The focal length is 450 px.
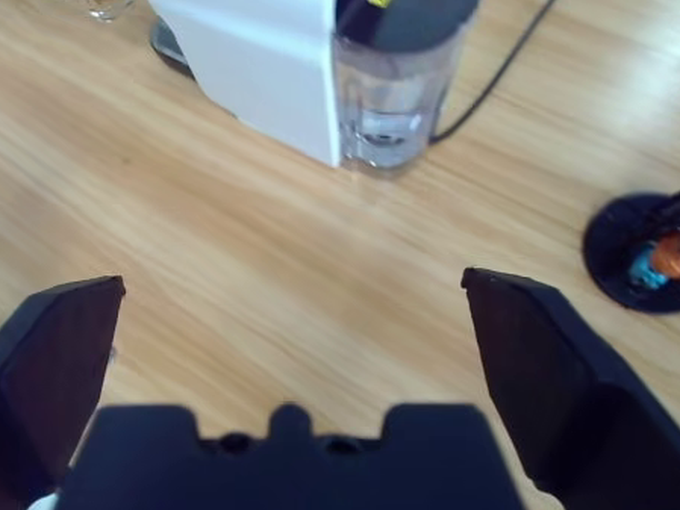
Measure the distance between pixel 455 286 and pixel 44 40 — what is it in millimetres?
563

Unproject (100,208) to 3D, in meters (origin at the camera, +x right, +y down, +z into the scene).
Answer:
(-0.254, -0.051, 0.464)

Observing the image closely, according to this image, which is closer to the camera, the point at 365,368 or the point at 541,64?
the point at 365,368

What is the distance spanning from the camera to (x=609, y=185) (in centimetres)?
44.1

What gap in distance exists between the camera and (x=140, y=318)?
1.383 ft

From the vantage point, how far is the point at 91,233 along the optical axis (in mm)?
455

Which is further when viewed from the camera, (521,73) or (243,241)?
(521,73)

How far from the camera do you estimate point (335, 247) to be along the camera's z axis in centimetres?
43.6

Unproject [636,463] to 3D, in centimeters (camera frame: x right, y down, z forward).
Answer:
(4.4, 3.1, 6.9)

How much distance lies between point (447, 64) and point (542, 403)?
28.9 centimetres

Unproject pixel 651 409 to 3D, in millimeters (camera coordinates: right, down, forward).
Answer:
(46, 23, 69)

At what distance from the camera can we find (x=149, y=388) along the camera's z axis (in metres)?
0.398

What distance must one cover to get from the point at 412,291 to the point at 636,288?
17.9 centimetres

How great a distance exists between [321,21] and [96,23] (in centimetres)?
39.6

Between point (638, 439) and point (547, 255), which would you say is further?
point (547, 255)

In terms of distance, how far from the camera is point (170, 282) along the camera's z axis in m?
0.432

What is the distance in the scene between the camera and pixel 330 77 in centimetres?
34.3

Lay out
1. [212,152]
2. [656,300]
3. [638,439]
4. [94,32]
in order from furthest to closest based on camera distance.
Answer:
[94,32]
[212,152]
[656,300]
[638,439]

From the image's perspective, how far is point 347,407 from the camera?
15.20 inches

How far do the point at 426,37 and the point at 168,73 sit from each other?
1.093ft

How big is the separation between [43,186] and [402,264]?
39.6cm

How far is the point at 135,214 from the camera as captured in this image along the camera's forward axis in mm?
459

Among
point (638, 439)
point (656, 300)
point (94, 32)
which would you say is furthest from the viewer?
point (94, 32)
